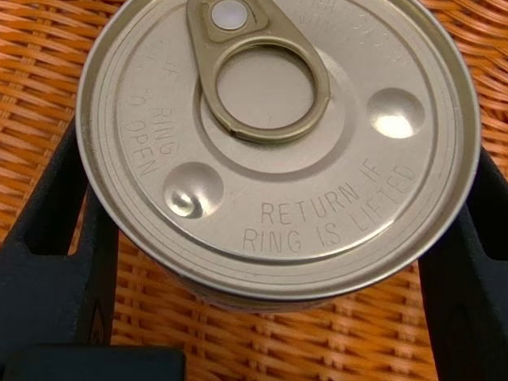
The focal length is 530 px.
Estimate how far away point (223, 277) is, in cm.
7.7
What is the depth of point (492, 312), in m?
0.07
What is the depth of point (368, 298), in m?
0.19
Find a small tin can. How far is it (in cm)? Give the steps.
Pixel: (278, 103)
Edge pixels: (92, 185), (463, 62)
Size in the image = sqrt((463 - 92)**2 + (185 - 62)**2) = 391 px
Physical size ~ 6.6 cm
Depth = focal length * physical size / size in the image = 530 * 6.6 / 391 = 8.9 cm
